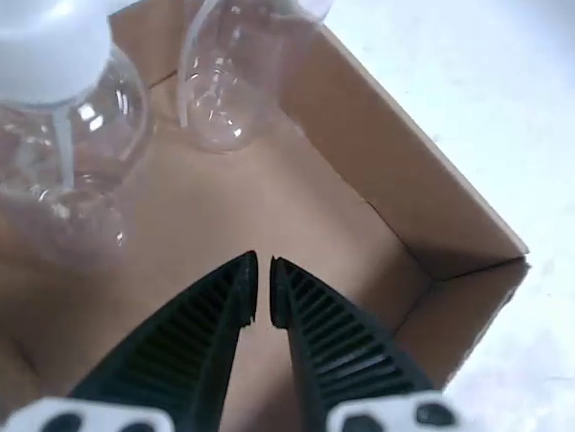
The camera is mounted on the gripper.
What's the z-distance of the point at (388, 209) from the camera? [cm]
Close to 22.4 centimeters.
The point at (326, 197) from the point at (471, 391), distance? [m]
0.114 meters or so.
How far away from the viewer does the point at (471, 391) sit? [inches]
Looks like 8.2 inches.
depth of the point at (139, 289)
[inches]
Roughly 7.8 inches.
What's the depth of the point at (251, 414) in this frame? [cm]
Approximately 19.5 centimeters.
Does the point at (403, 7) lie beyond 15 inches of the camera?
No.
